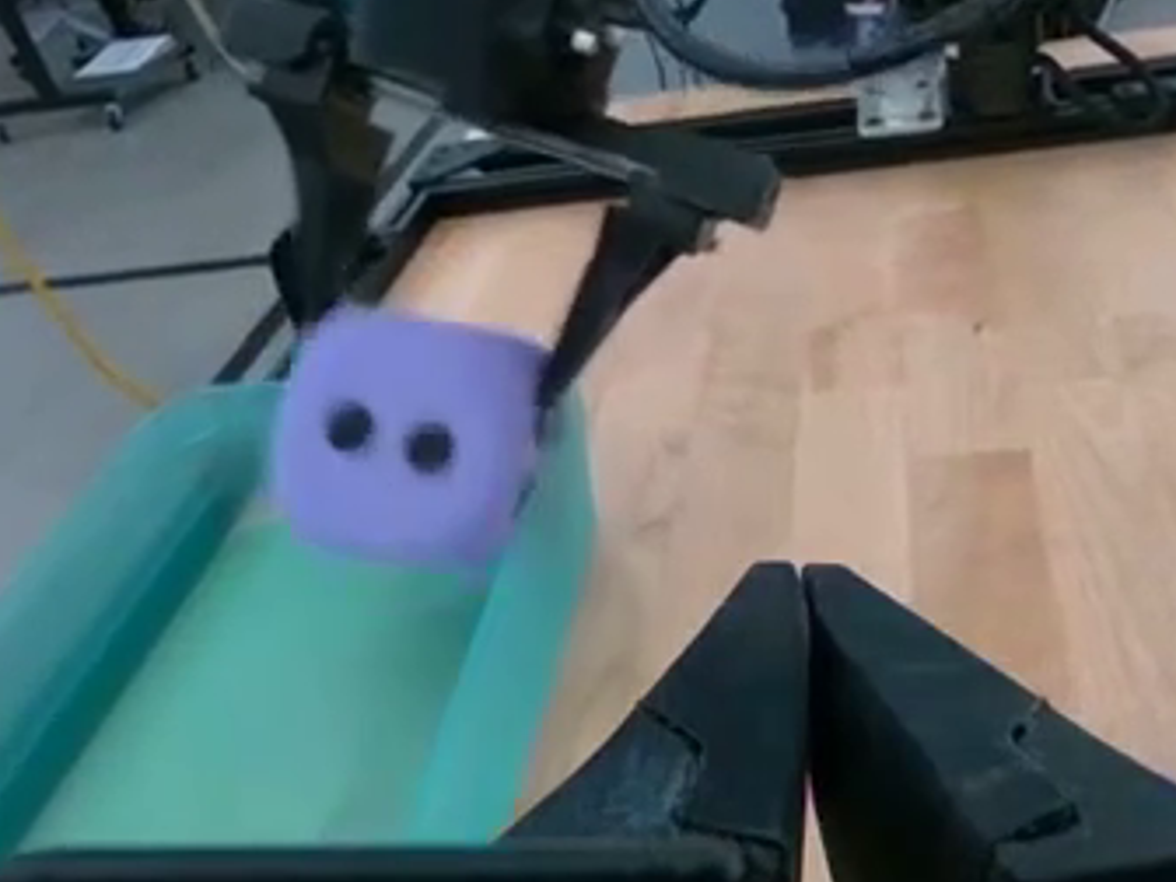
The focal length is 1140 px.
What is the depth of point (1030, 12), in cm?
65.3
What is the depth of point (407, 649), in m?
0.415
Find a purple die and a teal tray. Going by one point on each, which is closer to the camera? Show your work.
Purple die: pixel (407, 414), depth: about 35.1 cm
Teal tray: pixel (211, 687), depth: about 41.6 cm
Comparison: 35.1 < 41.6
Closer: purple die
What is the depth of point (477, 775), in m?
0.326
